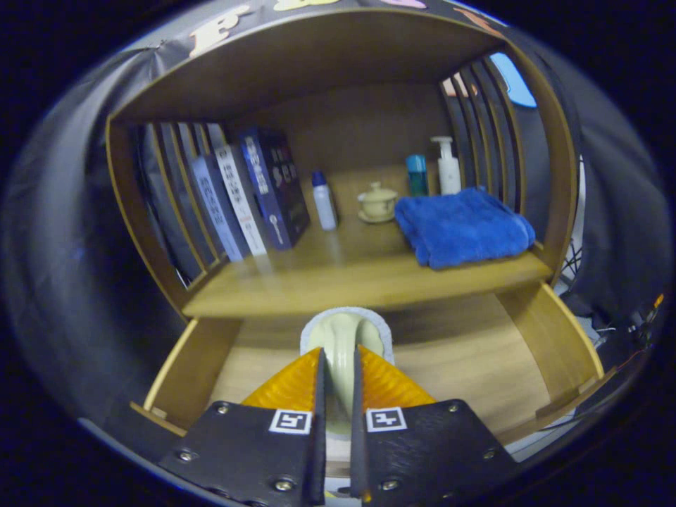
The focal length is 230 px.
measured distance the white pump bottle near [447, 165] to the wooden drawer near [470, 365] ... 41 centimetres
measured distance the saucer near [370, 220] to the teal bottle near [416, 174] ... 14 centimetres
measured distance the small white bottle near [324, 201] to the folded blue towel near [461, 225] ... 27 centimetres
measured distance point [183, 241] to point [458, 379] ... 77 centimetres
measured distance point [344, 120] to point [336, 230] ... 29 centimetres
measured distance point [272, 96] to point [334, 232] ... 38 centimetres
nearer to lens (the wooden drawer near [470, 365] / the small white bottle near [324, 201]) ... the wooden drawer
